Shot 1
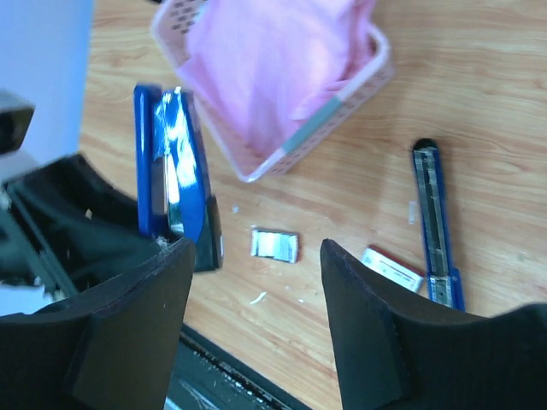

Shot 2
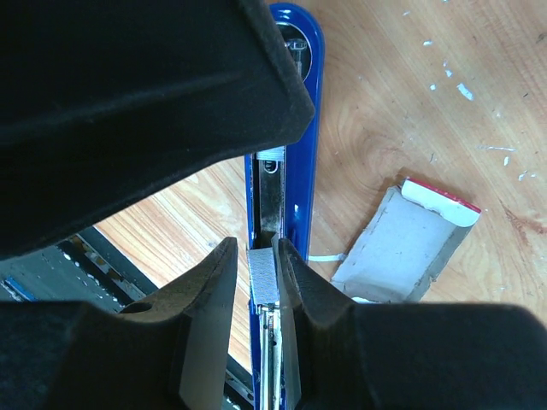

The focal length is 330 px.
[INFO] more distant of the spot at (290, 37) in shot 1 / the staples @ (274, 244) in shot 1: The staples @ (274, 244) in shot 1.
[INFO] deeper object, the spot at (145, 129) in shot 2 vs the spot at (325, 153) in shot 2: The spot at (325, 153) in shot 2.
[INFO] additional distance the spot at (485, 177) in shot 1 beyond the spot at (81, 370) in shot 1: 11 in.
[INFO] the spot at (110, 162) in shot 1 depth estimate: 27 in.
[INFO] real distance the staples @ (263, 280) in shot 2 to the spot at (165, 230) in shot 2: 3 in.
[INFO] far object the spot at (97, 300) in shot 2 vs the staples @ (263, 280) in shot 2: The spot at (97, 300) in shot 2.
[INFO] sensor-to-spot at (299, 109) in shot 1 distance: 14 in.
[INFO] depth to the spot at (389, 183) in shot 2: 7 in.
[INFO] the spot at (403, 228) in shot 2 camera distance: 7 in.
